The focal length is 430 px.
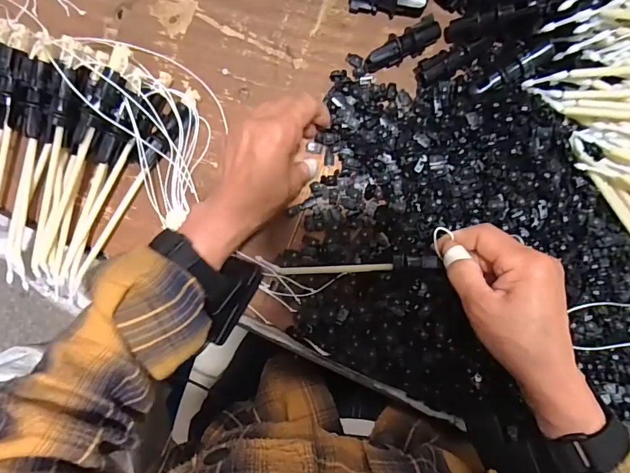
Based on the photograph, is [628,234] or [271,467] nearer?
[271,467]

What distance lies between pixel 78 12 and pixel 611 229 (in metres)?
0.518

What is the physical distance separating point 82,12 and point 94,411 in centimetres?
36.9

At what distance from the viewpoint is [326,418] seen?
0.362 metres

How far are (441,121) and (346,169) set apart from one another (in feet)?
0.298

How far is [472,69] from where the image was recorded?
0.403m

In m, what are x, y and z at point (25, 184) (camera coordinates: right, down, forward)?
(-0.265, -0.047, 0.388)

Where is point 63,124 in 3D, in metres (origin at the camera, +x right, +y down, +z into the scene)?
(-0.214, -0.094, 0.364)

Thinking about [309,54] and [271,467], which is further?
[309,54]

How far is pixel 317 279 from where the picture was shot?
39.6 centimetres

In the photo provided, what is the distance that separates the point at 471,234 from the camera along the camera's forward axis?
1.024 ft

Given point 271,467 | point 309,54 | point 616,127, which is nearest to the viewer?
point 271,467

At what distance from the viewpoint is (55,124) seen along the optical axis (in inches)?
14.28

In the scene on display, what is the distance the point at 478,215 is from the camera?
37.1cm

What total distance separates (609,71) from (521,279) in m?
0.190

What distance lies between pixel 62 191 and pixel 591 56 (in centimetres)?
45.2

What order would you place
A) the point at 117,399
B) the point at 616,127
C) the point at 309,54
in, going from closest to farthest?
the point at 117,399 → the point at 616,127 → the point at 309,54

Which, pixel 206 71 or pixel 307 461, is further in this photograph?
pixel 206 71

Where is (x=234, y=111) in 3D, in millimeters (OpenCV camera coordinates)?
(-76, -116, 412)

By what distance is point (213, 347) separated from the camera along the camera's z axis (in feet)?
1.905

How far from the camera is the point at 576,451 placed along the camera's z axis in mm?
271

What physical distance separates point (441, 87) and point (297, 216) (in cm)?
17.0

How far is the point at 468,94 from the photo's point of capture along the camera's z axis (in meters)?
0.386
